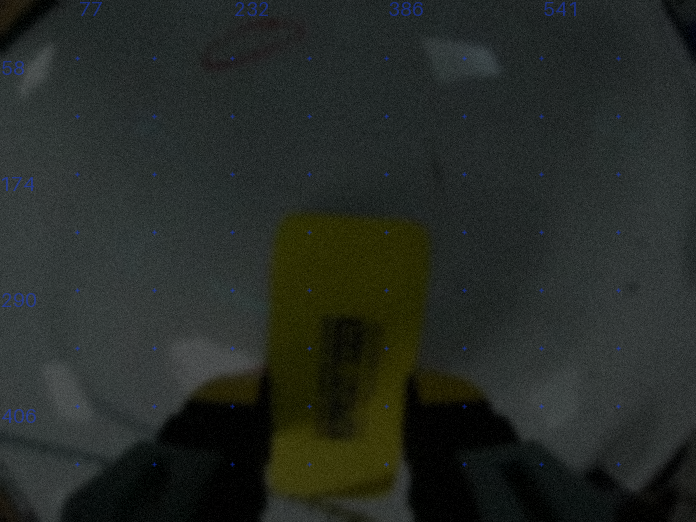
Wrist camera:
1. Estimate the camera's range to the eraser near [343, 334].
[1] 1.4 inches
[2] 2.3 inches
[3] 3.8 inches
3
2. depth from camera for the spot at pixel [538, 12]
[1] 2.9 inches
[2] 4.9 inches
2
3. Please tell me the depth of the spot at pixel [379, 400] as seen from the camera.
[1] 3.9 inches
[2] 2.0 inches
1
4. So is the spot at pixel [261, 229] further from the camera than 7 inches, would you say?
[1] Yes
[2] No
2
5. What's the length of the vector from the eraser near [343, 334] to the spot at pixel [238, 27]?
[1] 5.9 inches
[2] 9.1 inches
1
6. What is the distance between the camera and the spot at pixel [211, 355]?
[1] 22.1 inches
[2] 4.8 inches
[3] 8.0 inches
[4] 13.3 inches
2
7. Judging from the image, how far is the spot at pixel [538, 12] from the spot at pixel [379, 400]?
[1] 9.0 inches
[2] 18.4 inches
1
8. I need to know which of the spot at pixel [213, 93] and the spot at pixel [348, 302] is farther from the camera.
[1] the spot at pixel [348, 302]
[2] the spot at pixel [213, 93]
2
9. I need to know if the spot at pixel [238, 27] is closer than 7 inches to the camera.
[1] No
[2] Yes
2
